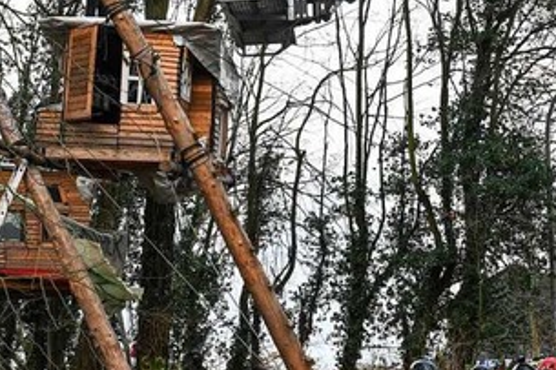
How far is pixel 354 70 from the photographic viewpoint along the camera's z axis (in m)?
27.8

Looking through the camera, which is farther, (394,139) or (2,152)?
(394,139)

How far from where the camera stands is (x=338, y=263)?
25.0m

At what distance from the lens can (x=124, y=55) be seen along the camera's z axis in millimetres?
16456

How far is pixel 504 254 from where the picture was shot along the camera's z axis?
22606mm

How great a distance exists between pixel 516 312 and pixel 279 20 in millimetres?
10854

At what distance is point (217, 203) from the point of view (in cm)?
1304

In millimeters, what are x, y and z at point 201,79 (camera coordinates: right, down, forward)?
(-1232, -1698, 17351)

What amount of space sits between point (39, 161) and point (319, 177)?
51.0ft

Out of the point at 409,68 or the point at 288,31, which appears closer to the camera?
the point at 288,31

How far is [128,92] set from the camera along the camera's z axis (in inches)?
641

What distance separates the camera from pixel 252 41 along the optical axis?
49.8ft

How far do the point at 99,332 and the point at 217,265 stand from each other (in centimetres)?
1240

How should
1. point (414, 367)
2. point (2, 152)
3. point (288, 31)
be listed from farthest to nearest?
1. point (288, 31)
2. point (2, 152)
3. point (414, 367)

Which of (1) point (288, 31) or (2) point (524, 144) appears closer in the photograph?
(1) point (288, 31)

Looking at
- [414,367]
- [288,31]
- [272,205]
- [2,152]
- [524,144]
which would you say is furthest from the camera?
[272,205]

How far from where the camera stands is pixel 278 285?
26.5 metres

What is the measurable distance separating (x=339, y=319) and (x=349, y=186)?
3.10 metres

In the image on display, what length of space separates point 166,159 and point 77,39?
2.43 meters

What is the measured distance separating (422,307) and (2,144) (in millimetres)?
12784

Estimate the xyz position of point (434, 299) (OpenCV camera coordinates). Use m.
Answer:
(3.28, 2.42, 22.96)

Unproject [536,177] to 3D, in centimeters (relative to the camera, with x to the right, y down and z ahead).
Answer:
(510, -14, 2185)

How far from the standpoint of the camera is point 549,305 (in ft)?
76.6
